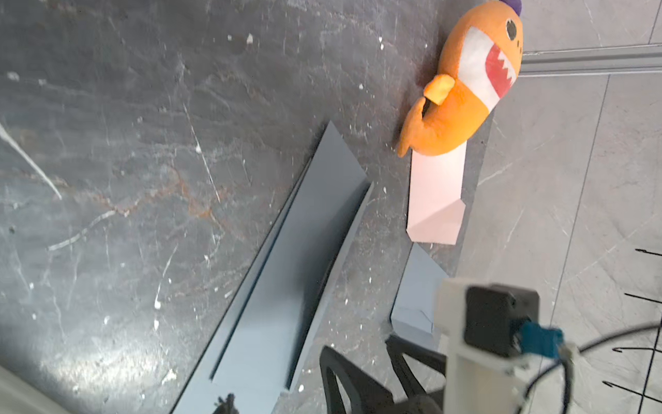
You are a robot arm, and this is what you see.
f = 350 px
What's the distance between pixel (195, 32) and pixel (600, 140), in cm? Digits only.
79.1
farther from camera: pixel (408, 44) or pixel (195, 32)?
pixel (408, 44)
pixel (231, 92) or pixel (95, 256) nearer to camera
pixel (95, 256)
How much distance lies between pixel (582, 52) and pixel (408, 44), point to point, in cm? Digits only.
53.3
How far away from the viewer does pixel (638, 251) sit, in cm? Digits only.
64.0
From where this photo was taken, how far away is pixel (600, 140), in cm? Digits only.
70.5
